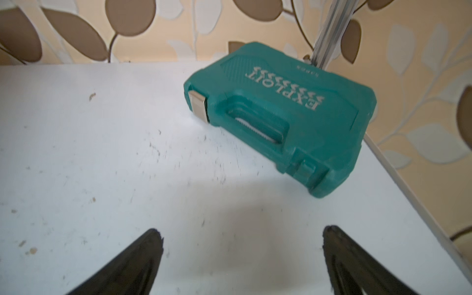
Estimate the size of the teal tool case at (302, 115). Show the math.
Physical size ≈ 23.6 cm
Edges: (220, 59), (358, 153)
Size in the image = sqrt((358 - 220)^2 + (153 - 59)^2) = 167 px
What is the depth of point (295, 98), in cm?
23.0
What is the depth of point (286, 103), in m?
0.221
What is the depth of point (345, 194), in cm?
21.0
